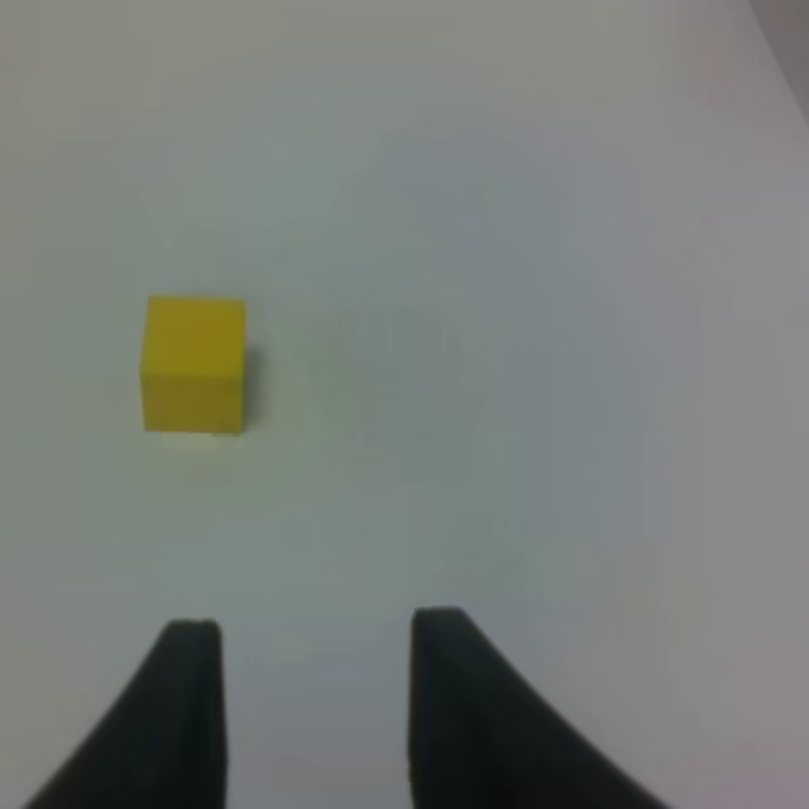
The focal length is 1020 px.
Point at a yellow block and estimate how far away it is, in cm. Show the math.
Pixel: (192, 363)
Edges: (192, 297), (192, 432)
Apparent size = 432 − 297 = 135 px
Real size ≈ 5.5 cm
Depth = focal length × real size ÷ apparent size = 1020 × 5.5 ÷ 135 = 41.6 cm
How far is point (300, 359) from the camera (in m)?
0.447
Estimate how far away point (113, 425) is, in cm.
42.0
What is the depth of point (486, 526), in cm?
40.2
